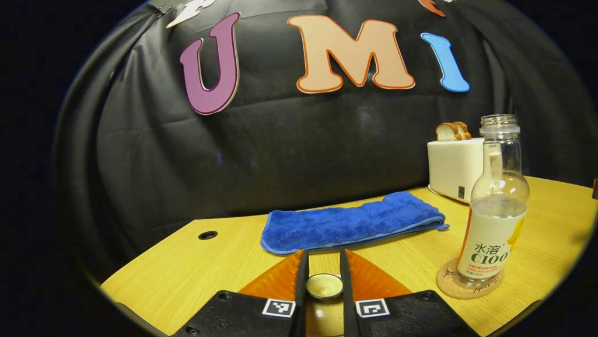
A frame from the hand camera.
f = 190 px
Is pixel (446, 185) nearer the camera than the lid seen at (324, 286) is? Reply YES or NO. NO.
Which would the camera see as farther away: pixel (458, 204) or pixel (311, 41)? Pixel (311, 41).
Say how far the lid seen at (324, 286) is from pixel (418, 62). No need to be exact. 0.64 m.
